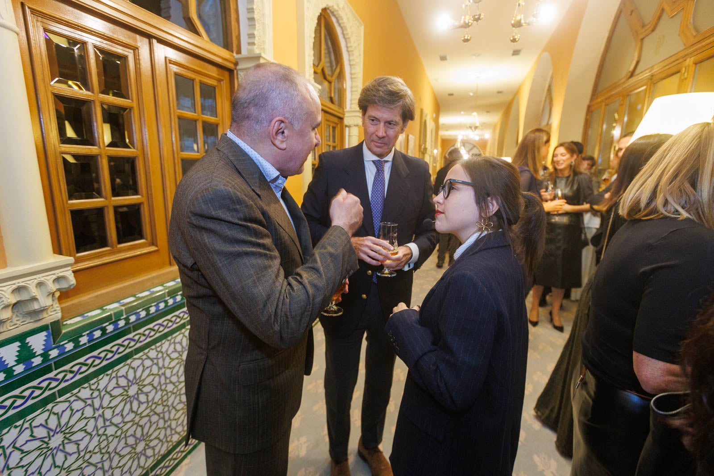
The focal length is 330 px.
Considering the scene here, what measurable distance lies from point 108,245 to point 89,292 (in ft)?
0.73

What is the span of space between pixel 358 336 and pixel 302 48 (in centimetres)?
236

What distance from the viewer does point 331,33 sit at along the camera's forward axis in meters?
3.66

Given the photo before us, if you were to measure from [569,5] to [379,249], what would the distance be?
7.11 meters

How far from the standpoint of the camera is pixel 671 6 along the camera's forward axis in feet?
12.0

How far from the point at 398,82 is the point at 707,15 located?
142 inches

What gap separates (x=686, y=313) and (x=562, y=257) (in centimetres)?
280

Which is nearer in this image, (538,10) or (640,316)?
(640,316)

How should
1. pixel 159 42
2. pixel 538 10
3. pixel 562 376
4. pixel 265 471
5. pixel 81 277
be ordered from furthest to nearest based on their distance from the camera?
pixel 538 10 > pixel 562 376 > pixel 159 42 > pixel 81 277 > pixel 265 471

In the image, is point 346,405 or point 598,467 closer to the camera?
point 598,467

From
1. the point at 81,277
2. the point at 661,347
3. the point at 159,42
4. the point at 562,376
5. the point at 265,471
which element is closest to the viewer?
the point at 661,347

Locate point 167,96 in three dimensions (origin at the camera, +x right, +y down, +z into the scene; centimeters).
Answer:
(-99, -74, 175)

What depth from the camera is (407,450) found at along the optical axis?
1023mm

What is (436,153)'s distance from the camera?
1445cm

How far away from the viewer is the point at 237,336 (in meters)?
0.92

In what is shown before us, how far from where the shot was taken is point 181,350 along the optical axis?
1794 millimetres

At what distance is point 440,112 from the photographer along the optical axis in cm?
1638

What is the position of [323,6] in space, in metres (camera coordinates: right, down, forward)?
(-0.30, -2.11, 3.04)

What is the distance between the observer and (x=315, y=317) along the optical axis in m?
0.85

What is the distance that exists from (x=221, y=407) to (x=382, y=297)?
2.67ft

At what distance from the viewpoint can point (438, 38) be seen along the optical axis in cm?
716

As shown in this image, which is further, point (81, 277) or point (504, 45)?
point (504, 45)

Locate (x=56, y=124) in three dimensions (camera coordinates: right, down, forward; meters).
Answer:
(-1.14, -0.43, 1.27)
